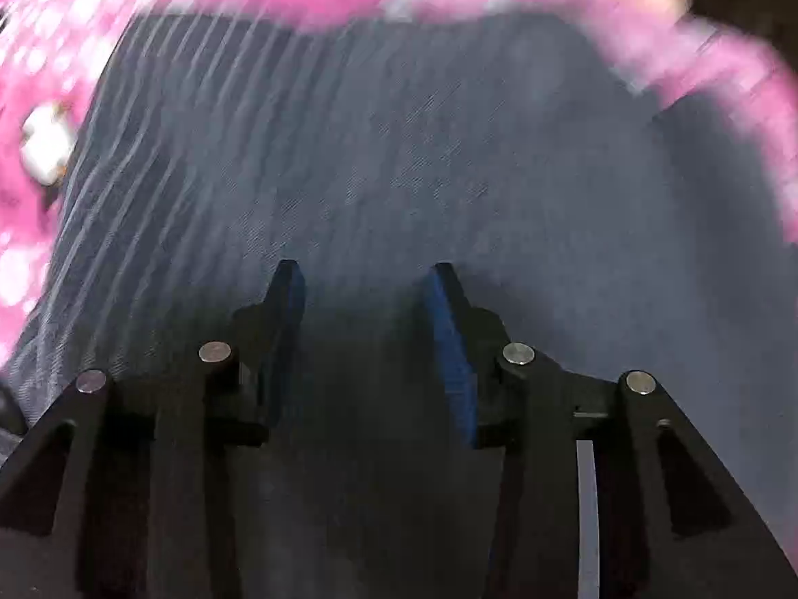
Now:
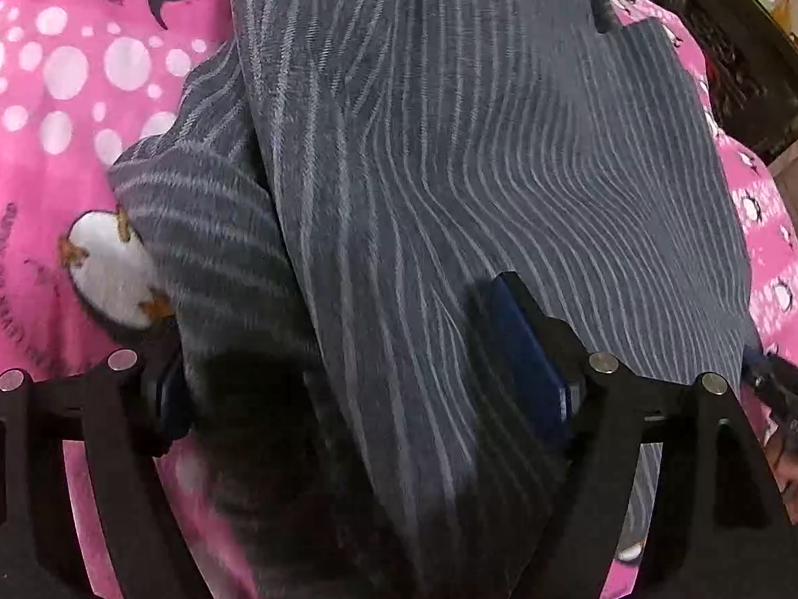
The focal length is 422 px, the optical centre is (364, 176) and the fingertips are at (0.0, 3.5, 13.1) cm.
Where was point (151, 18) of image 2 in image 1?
[36, 225]
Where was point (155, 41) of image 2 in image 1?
[34, 253]
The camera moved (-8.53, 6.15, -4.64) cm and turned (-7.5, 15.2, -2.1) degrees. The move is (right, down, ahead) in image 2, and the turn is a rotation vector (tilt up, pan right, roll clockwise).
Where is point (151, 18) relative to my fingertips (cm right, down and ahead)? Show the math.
Same point in image 1: (36, 225)
Lens distortion: too large to triangulate
Depth: about 14.4 cm
Right of the camera: about -8.5 cm
Down from the camera: about -6.3 cm
From the fingertips = (right, down, depth) - fingertips = (-8.5, -6.3, 14.4) - (0.0, 3.5, 13.1) = (-8.5, -9.8, 1.3) cm
If I closed now, would that point be between the fingertips? no
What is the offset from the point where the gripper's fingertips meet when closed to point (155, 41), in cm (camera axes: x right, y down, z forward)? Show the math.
Same point in image 1: (34, 253)
Lens distortion: too large to triangulate
Depth: about 14.0 cm
Right of the camera: about -7.9 cm
Down from the camera: about -5.1 cm
From the fingertips = (right, down, depth) - fingertips = (-7.9, -5.1, 14.0) - (0.0, 3.5, 13.1) = (-7.9, -8.6, 0.9) cm
If I closed now, would that point be between the fingertips? no
